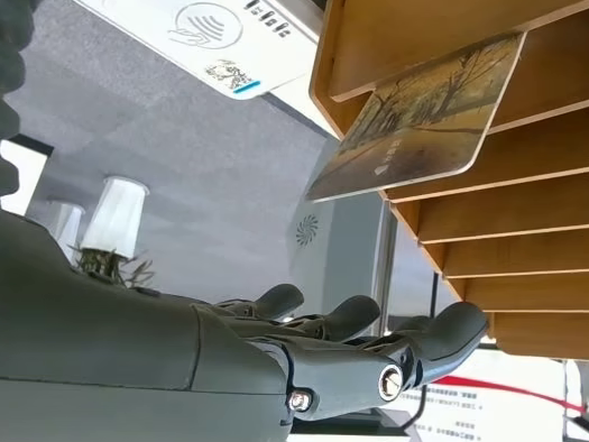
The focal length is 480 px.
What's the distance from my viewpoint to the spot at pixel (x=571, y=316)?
0.22 m.

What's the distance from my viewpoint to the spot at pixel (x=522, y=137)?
0.16 m.

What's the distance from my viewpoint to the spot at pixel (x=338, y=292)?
1.32 m.

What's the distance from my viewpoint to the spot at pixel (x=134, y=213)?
2.81 m.

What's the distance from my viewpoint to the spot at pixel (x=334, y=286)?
1.31 m.

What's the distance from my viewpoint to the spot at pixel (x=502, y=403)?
4.83 m.

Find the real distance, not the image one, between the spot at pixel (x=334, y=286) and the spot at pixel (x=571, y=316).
1.10 m.

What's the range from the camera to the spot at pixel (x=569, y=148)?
0.15 m.

